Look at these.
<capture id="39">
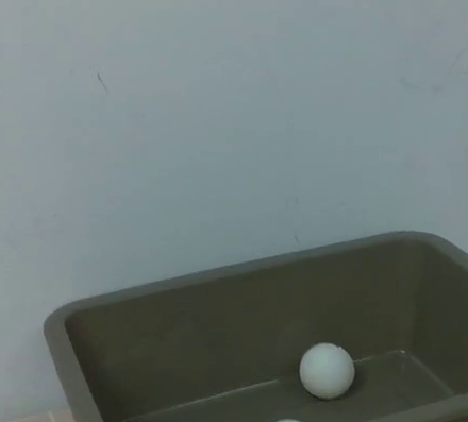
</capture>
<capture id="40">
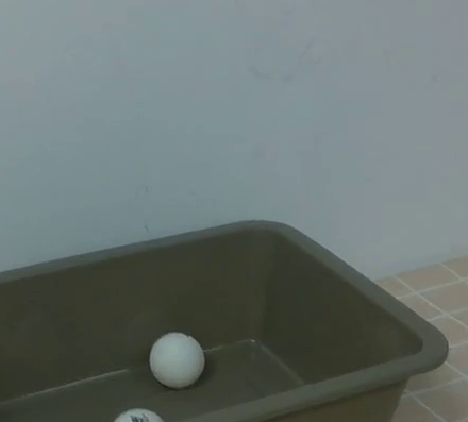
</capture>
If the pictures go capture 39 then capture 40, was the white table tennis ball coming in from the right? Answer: yes
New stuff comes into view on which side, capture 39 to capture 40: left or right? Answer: right
